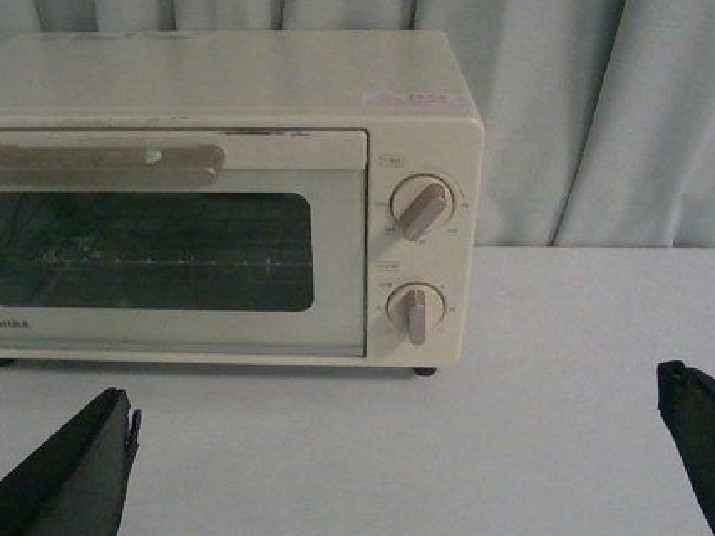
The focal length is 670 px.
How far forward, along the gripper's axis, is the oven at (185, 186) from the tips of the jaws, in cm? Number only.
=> 25
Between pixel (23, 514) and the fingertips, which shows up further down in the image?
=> pixel (23, 514)
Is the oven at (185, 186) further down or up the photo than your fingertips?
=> up
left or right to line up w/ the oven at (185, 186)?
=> left
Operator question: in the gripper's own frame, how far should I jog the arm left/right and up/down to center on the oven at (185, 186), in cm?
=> left: 8 / down: 8
